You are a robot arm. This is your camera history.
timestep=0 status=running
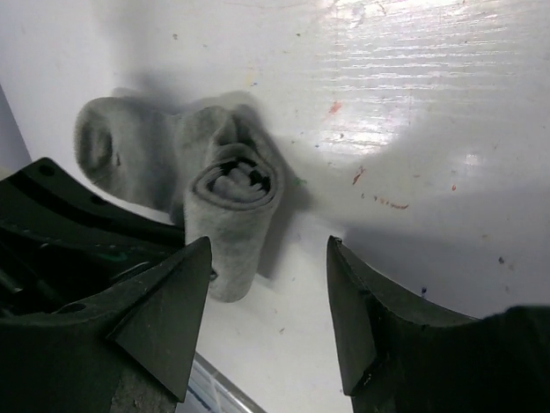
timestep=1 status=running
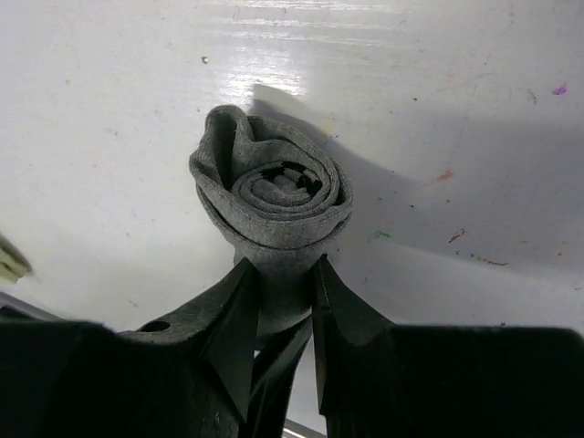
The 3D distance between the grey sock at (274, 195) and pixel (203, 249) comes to 9.8 cm.
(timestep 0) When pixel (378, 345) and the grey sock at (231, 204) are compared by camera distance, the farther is the grey sock at (231, 204).
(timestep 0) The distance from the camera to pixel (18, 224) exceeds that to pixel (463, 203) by 6.1 cm.
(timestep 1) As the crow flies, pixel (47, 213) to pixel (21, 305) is 22.5 cm.
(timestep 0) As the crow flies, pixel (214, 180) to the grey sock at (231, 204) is 1.6 cm.
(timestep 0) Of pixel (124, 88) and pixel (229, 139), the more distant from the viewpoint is pixel (124, 88).
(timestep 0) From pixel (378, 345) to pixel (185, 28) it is 16.9 cm.
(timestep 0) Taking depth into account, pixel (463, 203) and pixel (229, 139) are 10.4 cm apart.
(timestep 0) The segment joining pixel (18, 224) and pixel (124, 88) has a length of 11.9 cm.
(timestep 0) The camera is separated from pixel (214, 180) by 15.8 cm.
